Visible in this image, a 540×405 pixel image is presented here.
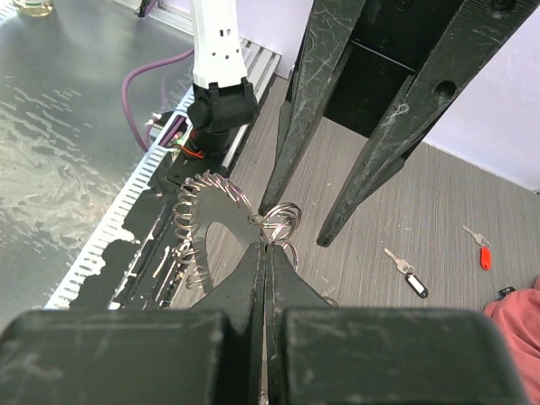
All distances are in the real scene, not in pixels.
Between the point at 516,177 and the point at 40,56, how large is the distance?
104.7cm

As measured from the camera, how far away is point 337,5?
5.47 inches

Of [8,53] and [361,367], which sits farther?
[8,53]

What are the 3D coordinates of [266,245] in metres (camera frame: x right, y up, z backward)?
(-0.001, -0.017, -0.144)

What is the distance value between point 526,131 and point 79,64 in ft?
2.973

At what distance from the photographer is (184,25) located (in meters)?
0.752

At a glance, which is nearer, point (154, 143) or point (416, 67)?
point (416, 67)

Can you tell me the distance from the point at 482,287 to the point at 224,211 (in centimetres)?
61.8

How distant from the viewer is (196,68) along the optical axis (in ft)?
1.558

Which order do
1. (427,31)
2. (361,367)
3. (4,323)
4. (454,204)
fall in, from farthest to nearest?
1. (454,204)
2. (4,323)
3. (427,31)
4. (361,367)

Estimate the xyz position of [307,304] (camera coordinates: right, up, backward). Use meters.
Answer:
(0.009, -0.024, -0.084)

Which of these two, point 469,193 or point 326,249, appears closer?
point 326,249

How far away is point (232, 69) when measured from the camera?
18.72 inches

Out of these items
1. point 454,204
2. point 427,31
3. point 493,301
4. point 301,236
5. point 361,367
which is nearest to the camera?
point 361,367

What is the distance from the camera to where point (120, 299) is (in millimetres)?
458

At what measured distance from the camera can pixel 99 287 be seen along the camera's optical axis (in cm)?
45.7

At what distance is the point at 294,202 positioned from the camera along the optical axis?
609mm

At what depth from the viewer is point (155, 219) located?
52.4cm

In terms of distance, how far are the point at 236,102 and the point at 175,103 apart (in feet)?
0.643

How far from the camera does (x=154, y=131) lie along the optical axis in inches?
23.71

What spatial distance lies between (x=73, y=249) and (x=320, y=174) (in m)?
0.418

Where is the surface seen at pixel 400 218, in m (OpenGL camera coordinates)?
(0.241, -0.030, -0.657)

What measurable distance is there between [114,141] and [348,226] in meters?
0.413
